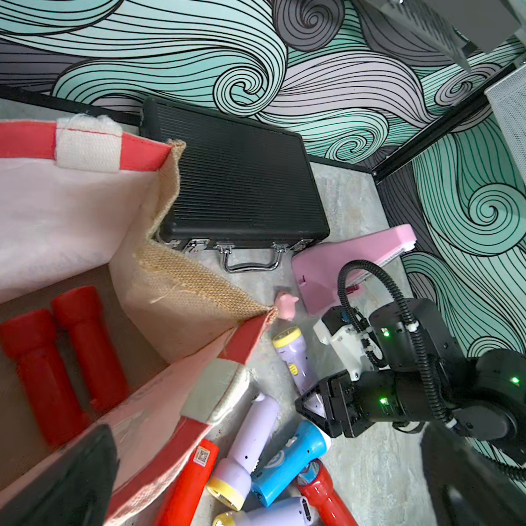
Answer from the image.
Question: Is the x-value of the red flashlight at (312, 481) larger than that of the lilac flashlight at (228, 487) in the image?
Answer: yes

Question: From the camera's view, is the claim 'the red flashlight at (312, 481) is not left of the lilac flashlight at (228, 487)' mistaken?
Answer: no

